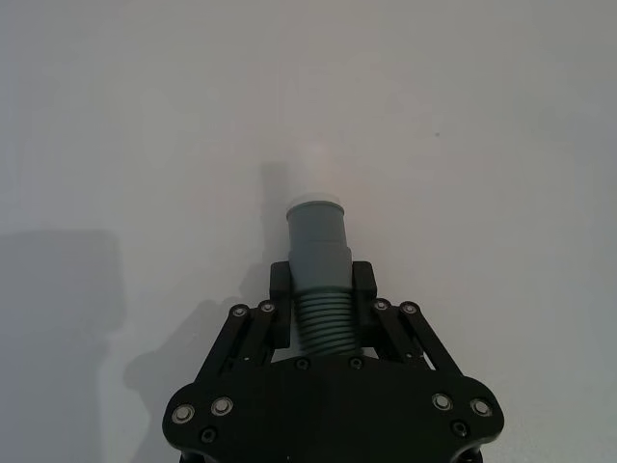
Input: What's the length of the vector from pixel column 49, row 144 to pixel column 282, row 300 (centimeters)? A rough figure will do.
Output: 15 cm
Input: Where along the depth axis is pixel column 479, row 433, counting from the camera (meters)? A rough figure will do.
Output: 0.09 m
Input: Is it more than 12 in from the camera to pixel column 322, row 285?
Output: No
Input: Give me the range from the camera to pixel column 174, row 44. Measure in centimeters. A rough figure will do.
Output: 22 cm
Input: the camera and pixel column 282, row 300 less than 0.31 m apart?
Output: Yes
